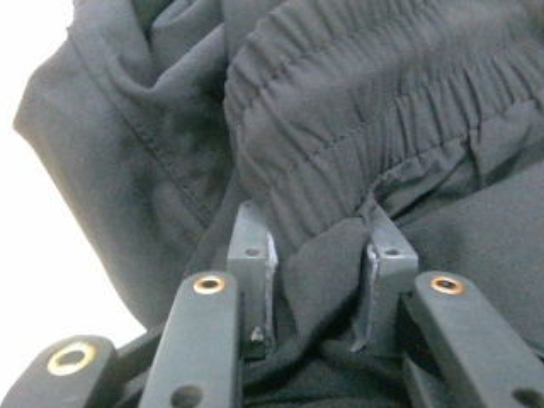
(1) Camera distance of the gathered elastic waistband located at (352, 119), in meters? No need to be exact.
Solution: 0.09
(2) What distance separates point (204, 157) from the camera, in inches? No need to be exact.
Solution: 6
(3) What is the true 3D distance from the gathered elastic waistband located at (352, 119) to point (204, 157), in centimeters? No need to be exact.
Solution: 8
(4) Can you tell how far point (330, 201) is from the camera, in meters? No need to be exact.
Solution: 0.09
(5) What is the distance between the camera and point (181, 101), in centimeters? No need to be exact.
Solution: 15
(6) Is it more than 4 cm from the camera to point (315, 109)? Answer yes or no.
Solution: Yes.
